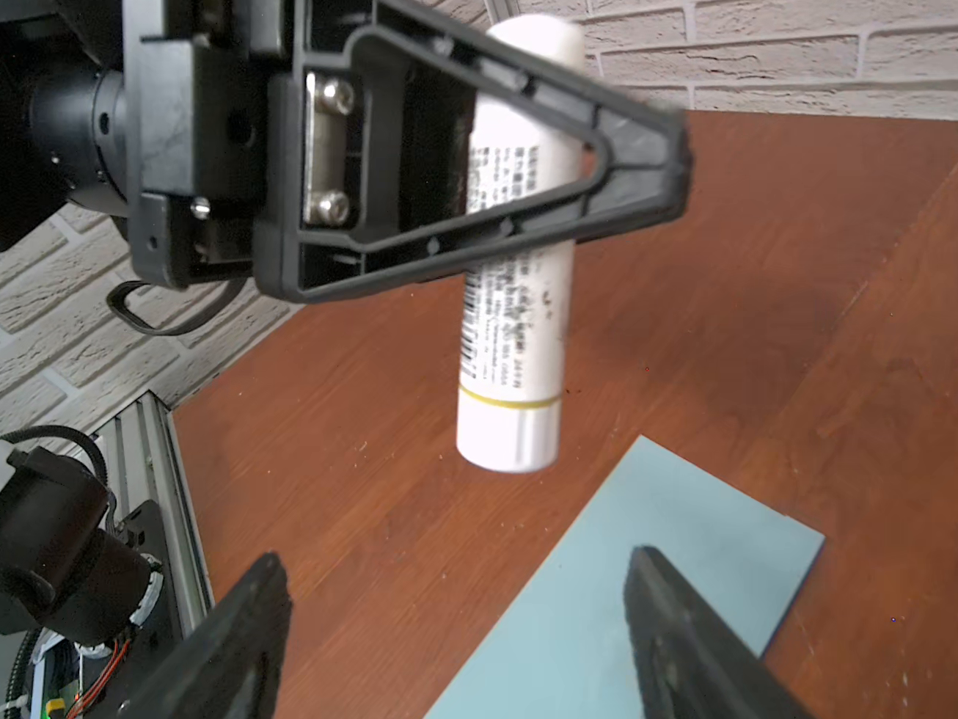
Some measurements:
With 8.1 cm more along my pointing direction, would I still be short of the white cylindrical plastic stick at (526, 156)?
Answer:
no
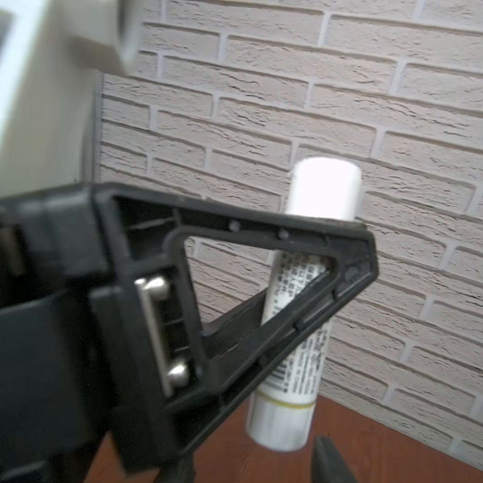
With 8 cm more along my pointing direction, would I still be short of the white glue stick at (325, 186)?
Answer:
no
